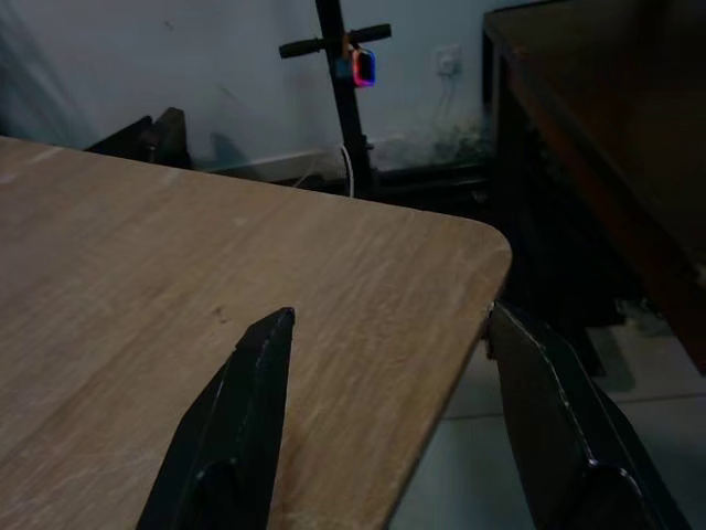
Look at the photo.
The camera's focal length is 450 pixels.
Input: Please tell me the depth of the light wooden table at (x=167, y=277) as seen from the camera.
Output: 25.0 cm.
Input: Please tell me the depth of the point at (x=376, y=292) as seen from the camera.
Output: 20.9 cm.
Input: Please tell me the depth of the point at (x=630, y=496) as seen from the camera.
Output: 6.2 cm.
Input: Please tell me the depth of the point at (x=116, y=224) as seen from the camera.
Output: 30.8 cm.
Input: Please tell me the depth of the point at (x=78, y=489) as seen from the camera.
Output: 16.2 cm.
